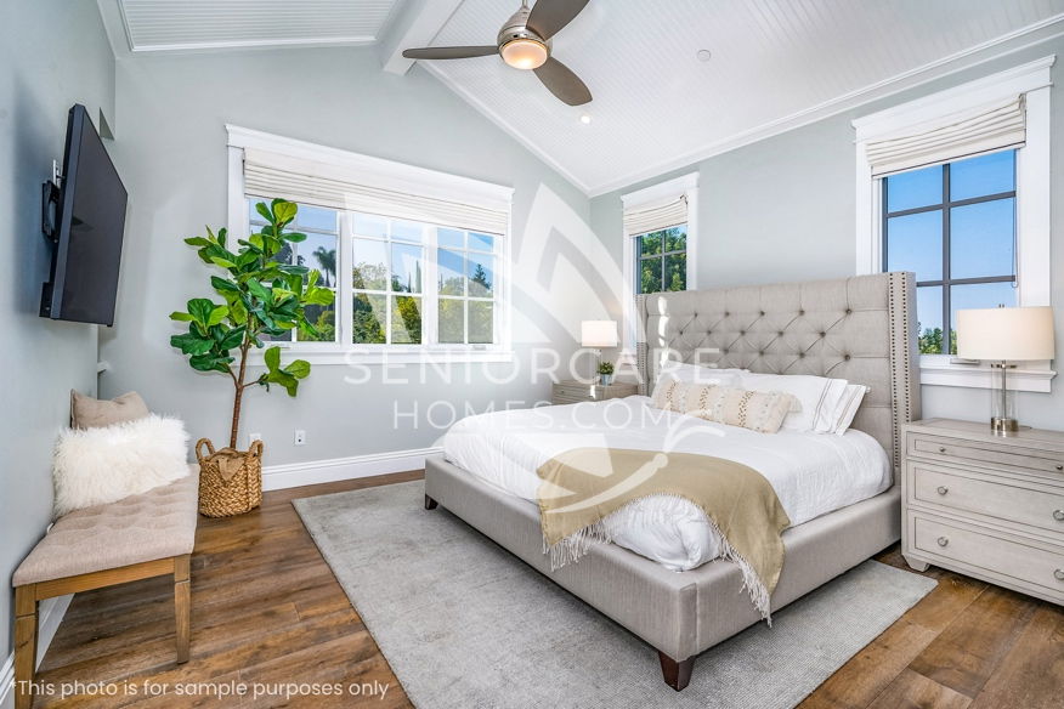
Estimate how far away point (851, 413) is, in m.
2.777
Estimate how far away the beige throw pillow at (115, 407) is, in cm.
233.4
